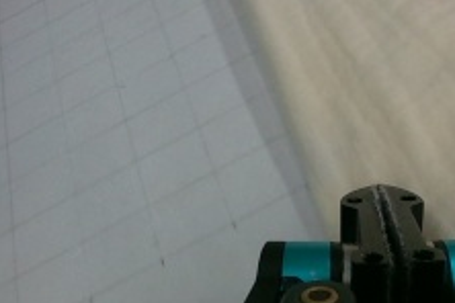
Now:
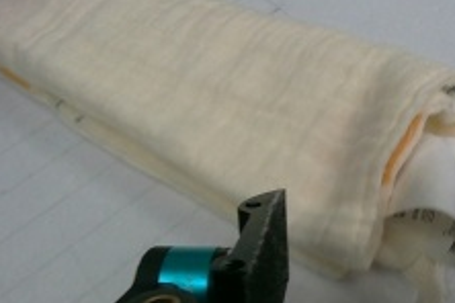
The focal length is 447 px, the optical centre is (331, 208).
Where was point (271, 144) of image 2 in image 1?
moved
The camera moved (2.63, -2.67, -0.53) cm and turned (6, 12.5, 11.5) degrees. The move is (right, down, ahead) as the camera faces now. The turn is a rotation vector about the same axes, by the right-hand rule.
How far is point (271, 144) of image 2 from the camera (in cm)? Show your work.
Same point in image 1: it moved, so can't triangulate
Estimated depth ≈ 13.7 cm
